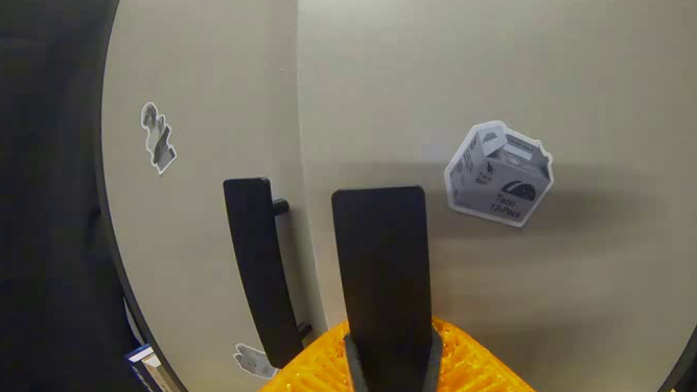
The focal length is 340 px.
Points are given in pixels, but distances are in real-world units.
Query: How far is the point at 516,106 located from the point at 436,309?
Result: Approximately 4.8 in.
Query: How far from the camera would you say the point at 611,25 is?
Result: Approximately 4.2 in.
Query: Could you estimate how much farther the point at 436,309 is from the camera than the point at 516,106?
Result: Approximately 1.1 in.
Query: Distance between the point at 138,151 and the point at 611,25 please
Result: Approximately 13.5 in.
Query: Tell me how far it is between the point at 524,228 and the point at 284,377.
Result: Approximately 4.9 in.
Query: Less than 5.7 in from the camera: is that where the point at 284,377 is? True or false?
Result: True.
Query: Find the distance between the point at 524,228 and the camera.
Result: Approximately 5.5 in.
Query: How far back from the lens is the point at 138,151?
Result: Approximately 9.6 in.
